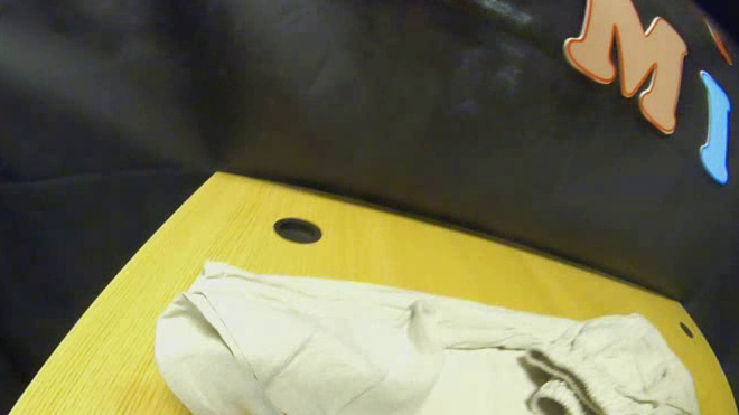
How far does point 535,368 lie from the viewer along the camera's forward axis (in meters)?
0.236

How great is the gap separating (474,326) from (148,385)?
0.751 feet

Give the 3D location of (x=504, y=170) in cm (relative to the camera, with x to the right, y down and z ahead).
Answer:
(18.0, -6.2, 45.3)

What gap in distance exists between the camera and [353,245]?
35.9 cm

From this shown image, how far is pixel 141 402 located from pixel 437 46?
45.1 cm

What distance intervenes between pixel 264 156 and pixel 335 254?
0.599ft

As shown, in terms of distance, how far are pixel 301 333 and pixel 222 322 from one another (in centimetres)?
4.4

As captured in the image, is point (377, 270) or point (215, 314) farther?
point (377, 270)

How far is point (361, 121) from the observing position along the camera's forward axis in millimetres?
418

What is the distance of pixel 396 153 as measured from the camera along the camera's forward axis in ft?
1.445

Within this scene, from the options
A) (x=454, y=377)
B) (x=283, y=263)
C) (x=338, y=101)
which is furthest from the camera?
(x=338, y=101)

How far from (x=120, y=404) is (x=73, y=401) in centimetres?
2.8

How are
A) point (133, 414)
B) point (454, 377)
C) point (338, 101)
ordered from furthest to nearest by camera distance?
1. point (338, 101)
2. point (454, 377)
3. point (133, 414)

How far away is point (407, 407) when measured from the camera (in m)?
0.166

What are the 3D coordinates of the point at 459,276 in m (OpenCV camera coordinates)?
(0.097, 0.078, 0.365)

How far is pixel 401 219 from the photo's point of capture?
463 mm

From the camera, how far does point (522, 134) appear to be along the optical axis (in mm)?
427

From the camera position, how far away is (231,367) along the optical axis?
0.138m

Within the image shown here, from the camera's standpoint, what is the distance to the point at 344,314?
0.221m

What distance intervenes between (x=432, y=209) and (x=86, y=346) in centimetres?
42.2

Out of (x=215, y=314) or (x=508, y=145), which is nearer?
(x=215, y=314)

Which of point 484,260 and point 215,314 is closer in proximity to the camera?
point 215,314

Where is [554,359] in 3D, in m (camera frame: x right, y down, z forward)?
(0.143, 0.112, 0.216)
